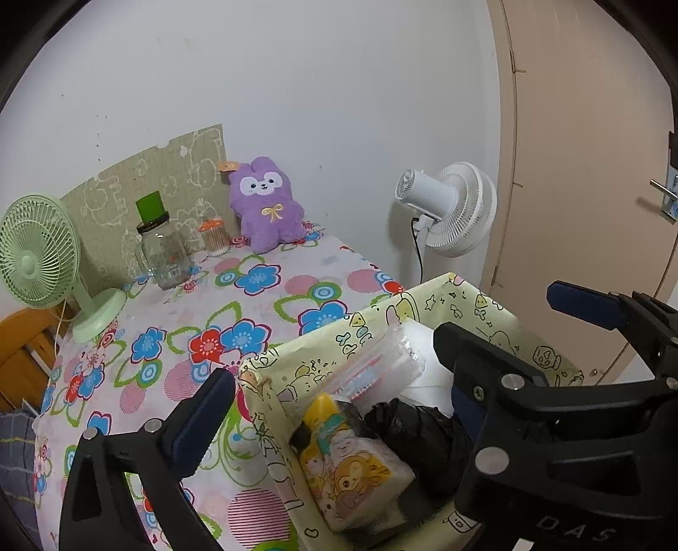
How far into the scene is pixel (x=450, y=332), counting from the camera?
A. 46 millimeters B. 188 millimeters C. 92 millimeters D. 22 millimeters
C

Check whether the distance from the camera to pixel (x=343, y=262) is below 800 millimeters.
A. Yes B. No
A

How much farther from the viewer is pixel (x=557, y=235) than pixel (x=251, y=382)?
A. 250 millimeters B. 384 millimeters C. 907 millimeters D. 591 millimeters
D

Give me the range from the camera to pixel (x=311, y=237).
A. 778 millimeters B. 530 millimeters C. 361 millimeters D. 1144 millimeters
B

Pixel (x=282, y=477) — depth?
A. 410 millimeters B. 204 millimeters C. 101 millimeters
C

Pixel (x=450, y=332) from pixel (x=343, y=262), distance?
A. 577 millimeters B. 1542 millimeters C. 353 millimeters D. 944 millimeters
C

